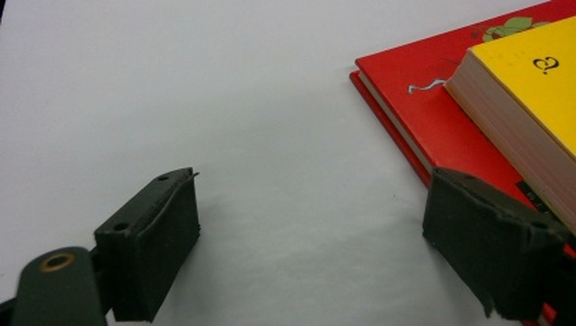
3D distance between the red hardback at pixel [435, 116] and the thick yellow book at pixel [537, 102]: 1.2 in
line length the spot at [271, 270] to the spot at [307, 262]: 0.5 in
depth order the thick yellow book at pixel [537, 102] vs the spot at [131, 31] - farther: The spot at [131, 31]
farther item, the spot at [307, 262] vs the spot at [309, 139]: The spot at [309, 139]
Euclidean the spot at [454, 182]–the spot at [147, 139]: 4.4 in
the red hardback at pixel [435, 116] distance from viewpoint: 4.4 in
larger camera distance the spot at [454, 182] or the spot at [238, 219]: The spot at [238, 219]
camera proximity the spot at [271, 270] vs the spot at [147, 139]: The spot at [271, 270]
